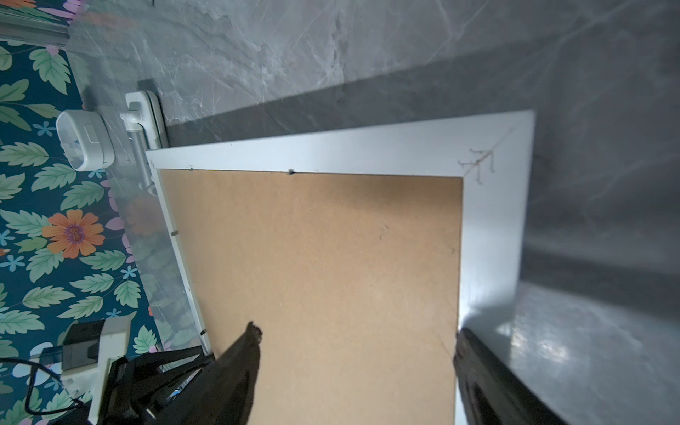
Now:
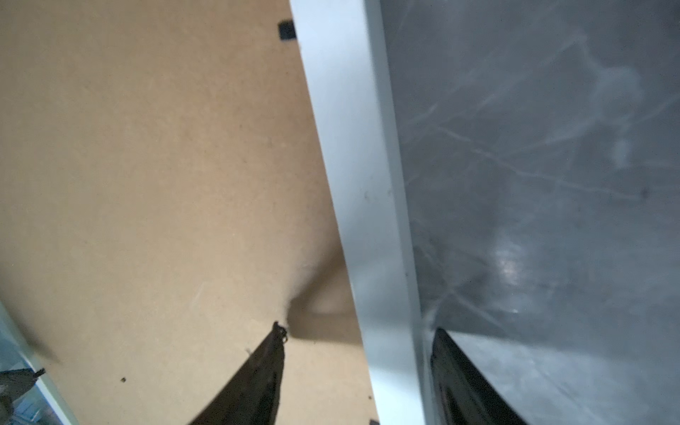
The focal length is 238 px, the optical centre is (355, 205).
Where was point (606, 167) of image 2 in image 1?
out of view
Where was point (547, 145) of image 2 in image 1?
out of view
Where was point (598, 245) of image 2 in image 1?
out of view
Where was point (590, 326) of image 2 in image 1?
out of view
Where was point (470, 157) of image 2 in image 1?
out of view
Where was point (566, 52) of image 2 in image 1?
out of view
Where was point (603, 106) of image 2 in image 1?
out of view
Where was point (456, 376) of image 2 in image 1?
on the gripper
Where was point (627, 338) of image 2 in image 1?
out of view
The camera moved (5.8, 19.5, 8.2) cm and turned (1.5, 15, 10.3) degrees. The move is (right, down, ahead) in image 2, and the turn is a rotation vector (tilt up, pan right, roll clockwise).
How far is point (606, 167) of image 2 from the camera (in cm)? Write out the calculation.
Match in image 1: out of view, so can't triangulate
Depth by eye: about 6.9 cm
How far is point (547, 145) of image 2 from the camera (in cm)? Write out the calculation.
Match in image 1: out of view, so can't triangulate
Depth by eye: about 7.2 cm
